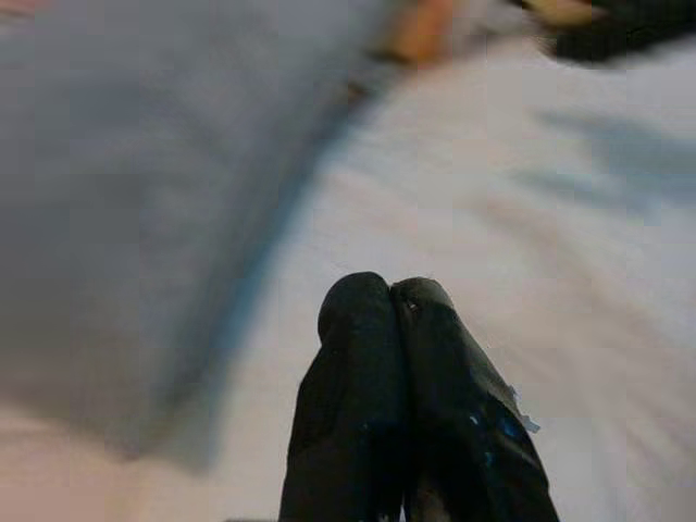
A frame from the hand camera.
Operator: Where along the depth axis is the pillow near 140,196, counting from the camera? A rough figure will do. Tell me briefly.
Robot: It's 7 inches away.
Operator: Where along the depth axis is the surface at 564,392, counting from the camera? A rough figure will do. Tell me briefly.
Robot: It's 9 inches away.
Operator: Where along the depth axis is the surface at 287,92, counting from the camera? A rough figure will do. Tell me briefly.
Robot: It's 10 inches away.
Operator: Where along the depth axis is the surface at 244,134, counting from the camera? A rough figure will do. Tell me briefly.
Robot: It's 9 inches away.
Operator: Where along the depth axis is the surface at 132,223, counting from the camera? A rough figure will do. Tell me briefly.
Robot: It's 7 inches away.
